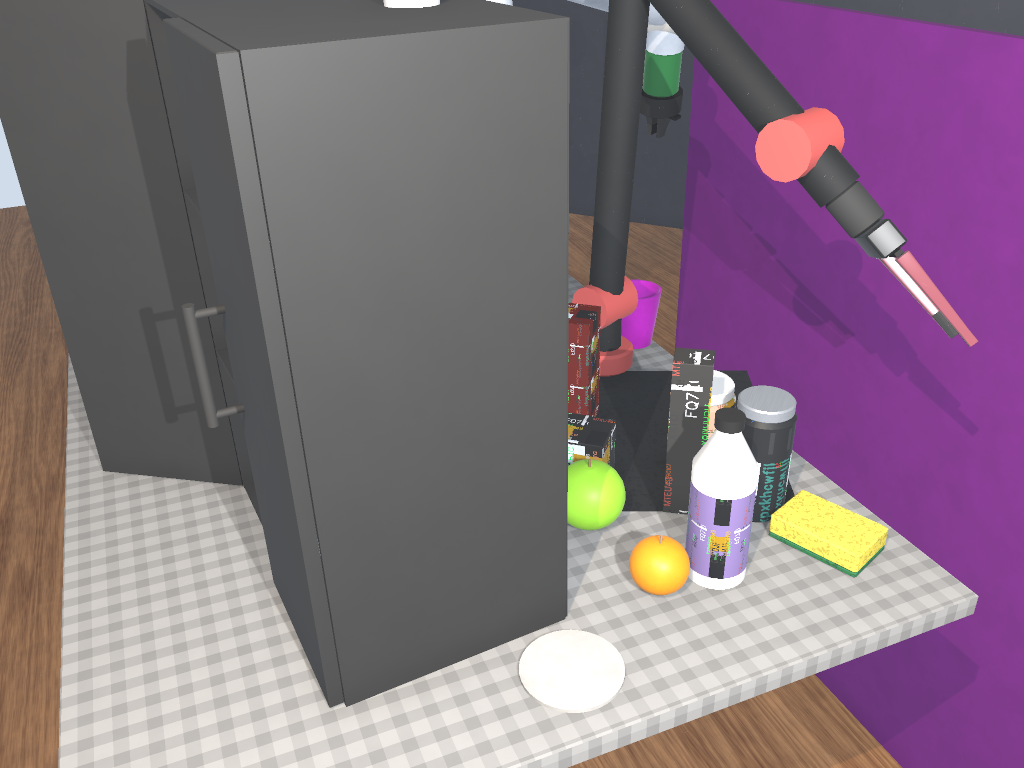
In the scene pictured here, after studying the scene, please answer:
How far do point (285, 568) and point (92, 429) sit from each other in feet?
1.472

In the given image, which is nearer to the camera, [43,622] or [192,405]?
[192,405]

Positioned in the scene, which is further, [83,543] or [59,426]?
[59,426]

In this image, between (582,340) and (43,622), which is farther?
(43,622)

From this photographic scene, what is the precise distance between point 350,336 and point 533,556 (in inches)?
12.42

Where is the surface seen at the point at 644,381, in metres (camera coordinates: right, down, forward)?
(0.201, -0.004, 1.388)

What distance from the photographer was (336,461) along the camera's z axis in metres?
0.736

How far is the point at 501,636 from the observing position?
0.915m

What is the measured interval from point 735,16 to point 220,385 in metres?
1.176

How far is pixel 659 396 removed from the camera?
4.418ft

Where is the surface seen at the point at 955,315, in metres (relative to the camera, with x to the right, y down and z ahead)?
(0.470, -0.073, 0.971)

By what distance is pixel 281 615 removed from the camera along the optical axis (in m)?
0.966

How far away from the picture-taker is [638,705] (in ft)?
2.785

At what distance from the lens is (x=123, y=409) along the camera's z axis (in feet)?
3.777

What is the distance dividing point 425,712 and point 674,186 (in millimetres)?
3656

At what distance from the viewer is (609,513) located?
3.413 feet

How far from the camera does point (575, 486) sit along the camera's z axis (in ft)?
3.404
